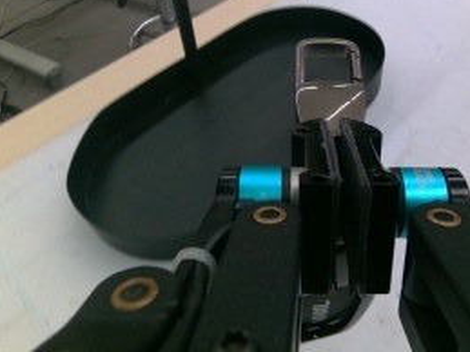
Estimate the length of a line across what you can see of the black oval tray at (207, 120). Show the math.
Physical size ≈ 29.6 cm
Opposite edges: (89, 221), (349, 18)
Apparent size = sqrt((349 - 89)^2 + (221 - 18)^2) = 330 px
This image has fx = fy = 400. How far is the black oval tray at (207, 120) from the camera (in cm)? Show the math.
Distance = focal length * physical size / apparent size = 400 * 29.6 / 330 = 35.9 cm
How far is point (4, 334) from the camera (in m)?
0.23
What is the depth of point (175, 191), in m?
0.29
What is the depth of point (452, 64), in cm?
38.8
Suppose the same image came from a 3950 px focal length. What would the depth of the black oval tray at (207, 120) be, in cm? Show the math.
Distance = focal length * physical size / apparent size = 3950 * 29.6 / 330 = 354.3 cm
